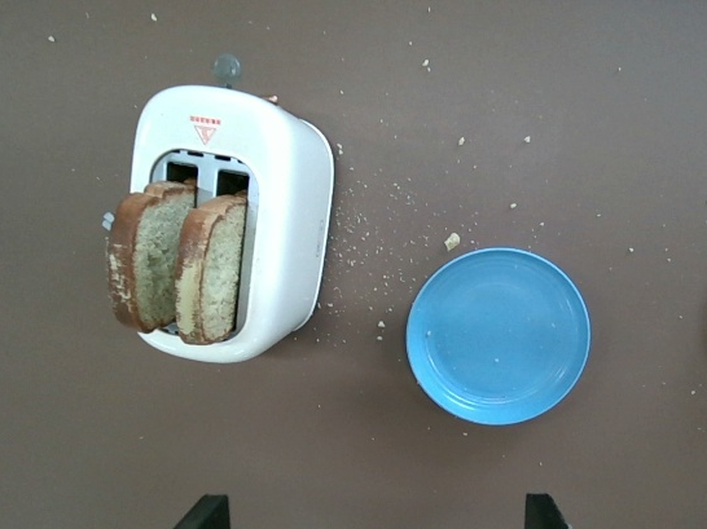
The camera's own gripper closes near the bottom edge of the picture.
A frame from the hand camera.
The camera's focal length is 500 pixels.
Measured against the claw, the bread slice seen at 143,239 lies left.
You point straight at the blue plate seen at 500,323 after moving 10.9 cm to the right and 1.8 cm up.
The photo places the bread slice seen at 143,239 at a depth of 34.2 cm.
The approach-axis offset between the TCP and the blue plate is 39.8 cm.
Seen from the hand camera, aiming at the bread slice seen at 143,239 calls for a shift up.
